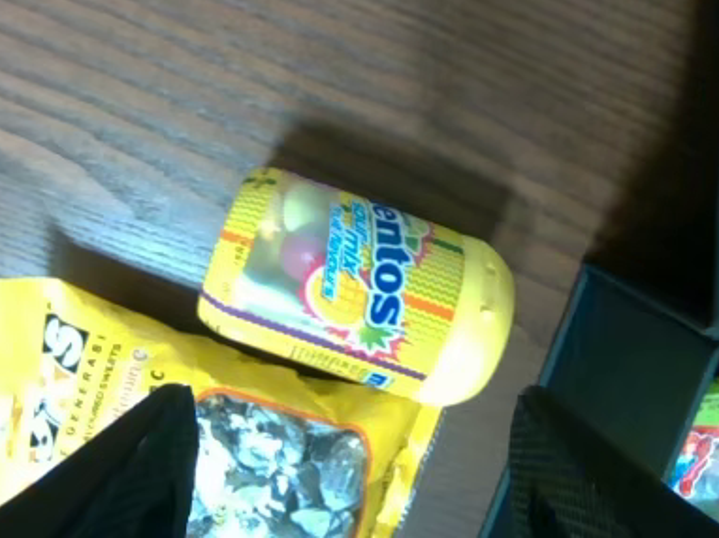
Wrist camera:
How far forward along the gripper's pointing direction does the gummy bag at 313,444 sit relative to the gripper's fingertips? In cm, please. Round it. Answer: 8 centimetres
left or right of the gripper, the gummy bag at 313,444? Answer: left
